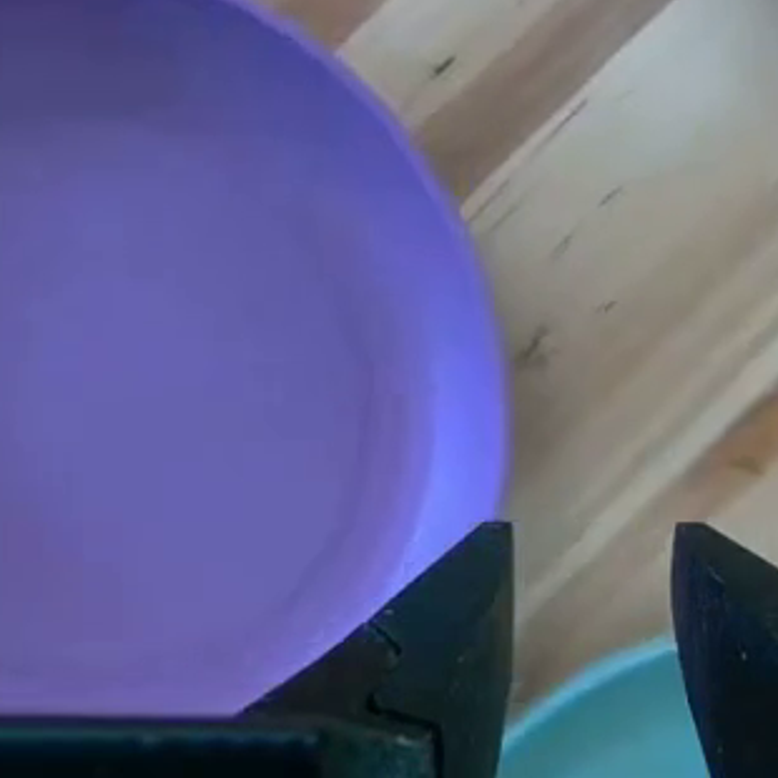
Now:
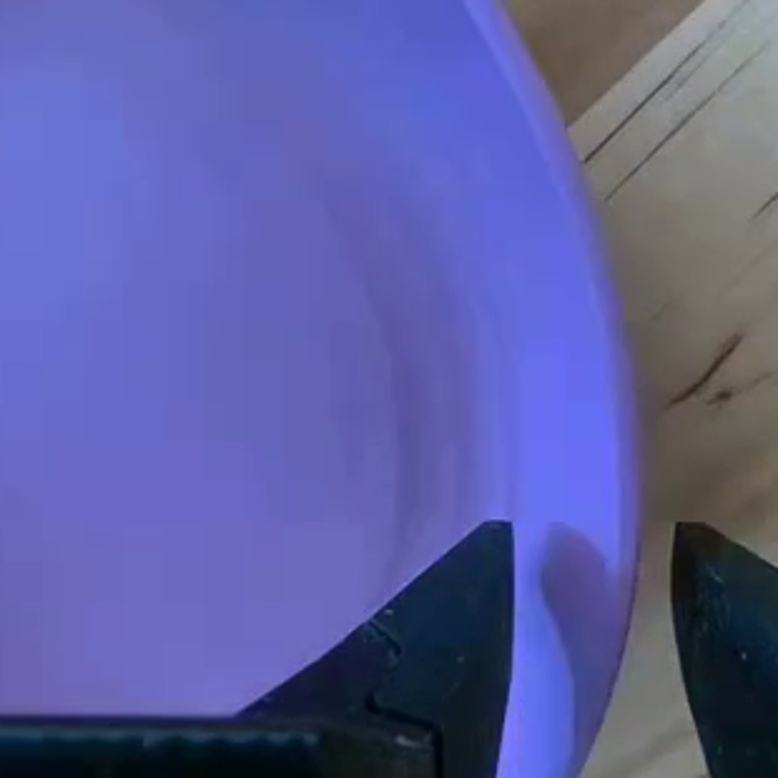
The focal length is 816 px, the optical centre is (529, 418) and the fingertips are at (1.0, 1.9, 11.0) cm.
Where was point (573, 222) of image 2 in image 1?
[470, 282]
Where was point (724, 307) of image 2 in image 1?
[539, 307]
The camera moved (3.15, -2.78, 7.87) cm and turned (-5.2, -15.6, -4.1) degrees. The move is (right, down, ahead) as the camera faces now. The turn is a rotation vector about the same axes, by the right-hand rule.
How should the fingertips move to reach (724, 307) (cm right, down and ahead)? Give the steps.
Match in image 1: (539, 307)
Lens distortion: small
With the camera's turn undone = (539, 307) rotated by (5.2, 15.6, 4.1) degrees = (781, 233)
Parallax in y = 233 - 307 = -74 px
Pixels from centre = 233 - 418 = -185 px
Depth = (focal length * move down - pixels from centre * move ahead) / parallax = (816 * (-2.78) - (-185) * 7.87) / (-74) = (-2268.48 - (-1455.95)) / (-74) = -812.53 / (-74) = 11.0 cm
Right of the camera = (x - centre x) * depth / focal length = (724 - 529) * 11.0 / 816 = 2.6 cm
Down from the camera = (y - centre y) * depth / focal length = (307 - 418) * 11.0 / 816 = -1.5 cm
Offset = (right, down, depth) - fingertips = (2.6, -1.5, 11.0) - (1.0, 1.9, 11.0) = (1.6, -3.4, 0.0) cm
Between the fingers? no
